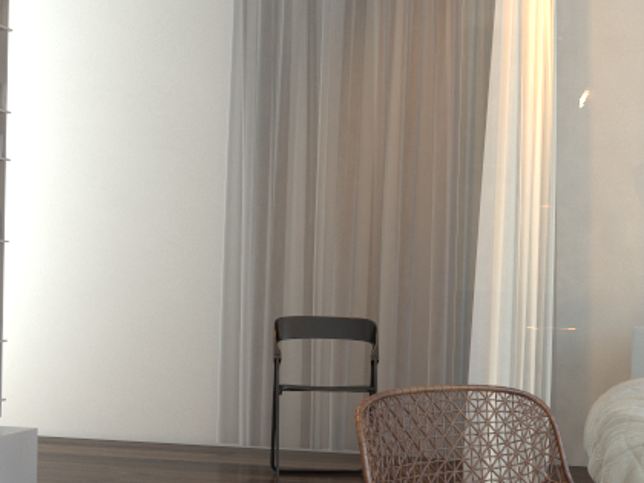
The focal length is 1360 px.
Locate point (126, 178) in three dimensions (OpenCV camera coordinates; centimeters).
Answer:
(-111, -35, 777)

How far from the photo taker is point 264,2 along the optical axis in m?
7.22

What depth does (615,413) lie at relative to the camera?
3811 millimetres

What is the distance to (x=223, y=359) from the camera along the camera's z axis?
7.24 meters

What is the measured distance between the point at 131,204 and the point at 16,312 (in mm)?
944

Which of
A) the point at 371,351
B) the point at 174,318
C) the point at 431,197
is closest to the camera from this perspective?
the point at 371,351

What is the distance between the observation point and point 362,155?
7.09 meters

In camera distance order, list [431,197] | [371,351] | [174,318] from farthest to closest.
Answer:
1. [174,318]
2. [431,197]
3. [371,351]

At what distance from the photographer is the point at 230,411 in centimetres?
724

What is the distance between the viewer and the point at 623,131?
3.83 m

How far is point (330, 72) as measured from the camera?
23.3 ft

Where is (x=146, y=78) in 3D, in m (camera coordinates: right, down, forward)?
(-0.99, -0.92, 7.76)

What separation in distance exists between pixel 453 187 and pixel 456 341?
3.13m

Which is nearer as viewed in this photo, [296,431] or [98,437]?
[296,431]

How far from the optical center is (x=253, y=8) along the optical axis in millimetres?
7240

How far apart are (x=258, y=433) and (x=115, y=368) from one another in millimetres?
1082

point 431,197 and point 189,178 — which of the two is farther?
point 189,178

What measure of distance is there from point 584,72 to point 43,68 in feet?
15.5

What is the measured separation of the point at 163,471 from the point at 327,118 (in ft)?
6.56

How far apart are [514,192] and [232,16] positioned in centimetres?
367

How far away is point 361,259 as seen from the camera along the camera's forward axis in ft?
23.2

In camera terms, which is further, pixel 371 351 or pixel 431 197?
pixel 431 197

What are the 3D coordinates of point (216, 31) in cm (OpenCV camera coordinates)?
(-58, -117, 766)
